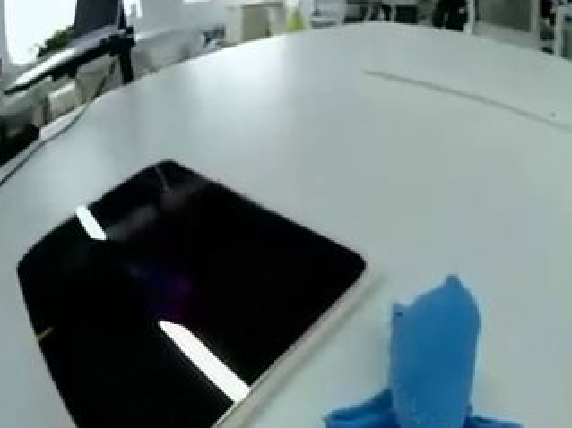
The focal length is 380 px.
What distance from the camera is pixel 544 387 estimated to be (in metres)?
0.113

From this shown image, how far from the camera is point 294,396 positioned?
0.447ft

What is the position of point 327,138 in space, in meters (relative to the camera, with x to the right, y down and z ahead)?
(0.034, -0.066, 0.327)

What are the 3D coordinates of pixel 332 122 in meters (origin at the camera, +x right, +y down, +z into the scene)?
(0.041, -0.088, 0.357)

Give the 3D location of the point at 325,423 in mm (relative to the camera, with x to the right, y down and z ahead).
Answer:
(10, 74, 121)

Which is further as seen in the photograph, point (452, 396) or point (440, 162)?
point (440, 162)

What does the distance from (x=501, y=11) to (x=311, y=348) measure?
2.260 metres

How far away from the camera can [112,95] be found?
0.673 m

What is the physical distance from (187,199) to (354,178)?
11.9 cm

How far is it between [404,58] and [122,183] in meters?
0.501

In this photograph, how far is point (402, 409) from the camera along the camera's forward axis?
9.6cm

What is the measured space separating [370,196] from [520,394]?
0.512 ft

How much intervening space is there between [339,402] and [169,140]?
1.073 ft

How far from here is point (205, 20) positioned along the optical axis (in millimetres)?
4430

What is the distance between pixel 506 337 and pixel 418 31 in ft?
3.247

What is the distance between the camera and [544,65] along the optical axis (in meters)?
0.615

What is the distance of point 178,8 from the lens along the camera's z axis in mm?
4204

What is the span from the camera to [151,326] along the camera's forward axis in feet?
0.568

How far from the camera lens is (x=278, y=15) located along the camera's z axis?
4.023 meters

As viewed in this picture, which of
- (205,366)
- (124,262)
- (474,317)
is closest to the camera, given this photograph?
(474,317)

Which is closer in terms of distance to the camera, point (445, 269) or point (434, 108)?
point (445, 269)

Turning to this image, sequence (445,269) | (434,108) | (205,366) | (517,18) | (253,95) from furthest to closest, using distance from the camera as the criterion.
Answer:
(517,18)
(253,95)
(434,108)
(445,269)
(205,366)

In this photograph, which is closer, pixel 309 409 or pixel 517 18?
pixel 309 409
